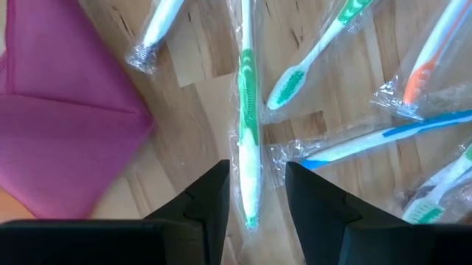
Ignoring sideways offset, the green-and-white wrapped toothbrush at [247, 133] is ahead of the fingertips along the approach axis by 2.0 inches.
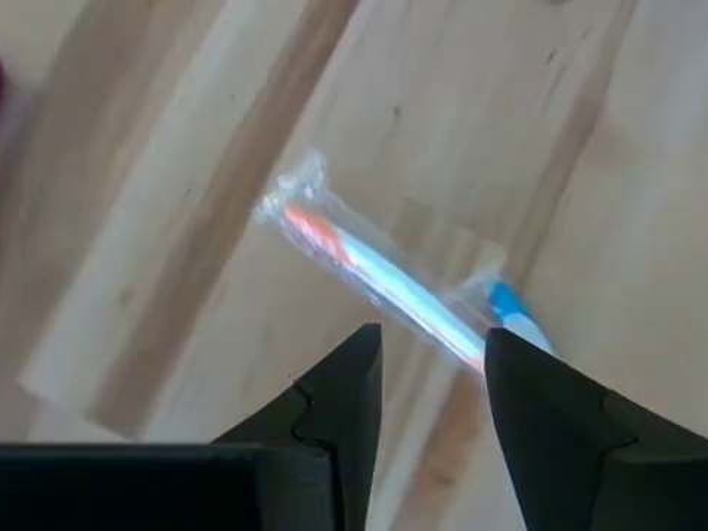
Ignoring sideways offset, the shaft at [428, 319] is ahead of the fingertips along the approach axis by 2.0 inches.
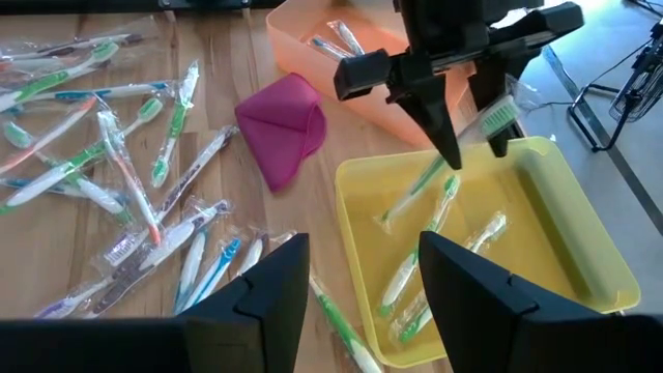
Ignoring sideways offset, the yellow bin at [585, 244] is ahead of the fingertips along the approach axis by 8.1 inches.
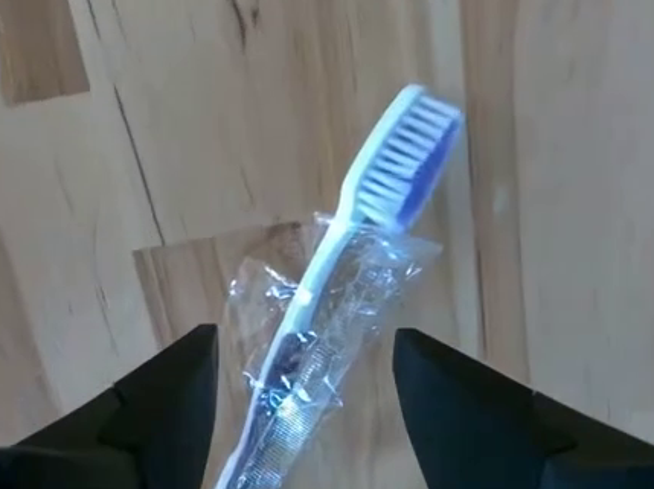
Ignoring sideways offset, the wrapped blue toothbrush at [340, 284] is ahead of the fingertips along the approach axis by 1.0 inches.
